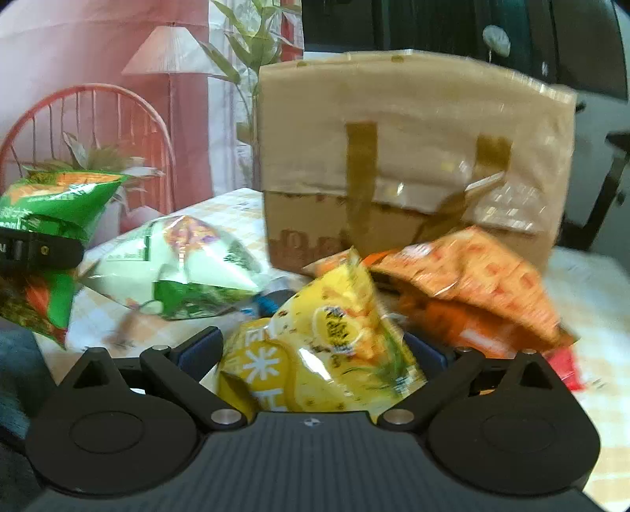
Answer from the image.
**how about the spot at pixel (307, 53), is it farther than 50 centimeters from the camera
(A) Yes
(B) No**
A

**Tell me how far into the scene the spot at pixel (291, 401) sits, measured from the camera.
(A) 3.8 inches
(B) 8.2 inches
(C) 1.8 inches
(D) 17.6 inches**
A

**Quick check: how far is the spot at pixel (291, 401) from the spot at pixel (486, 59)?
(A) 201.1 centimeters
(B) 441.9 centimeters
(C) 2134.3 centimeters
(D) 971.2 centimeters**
A

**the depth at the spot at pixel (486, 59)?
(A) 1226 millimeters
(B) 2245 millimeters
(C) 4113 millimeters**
A

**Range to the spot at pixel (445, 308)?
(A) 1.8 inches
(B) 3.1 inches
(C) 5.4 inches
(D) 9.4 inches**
C

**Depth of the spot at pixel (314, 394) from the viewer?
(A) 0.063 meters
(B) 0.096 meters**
B

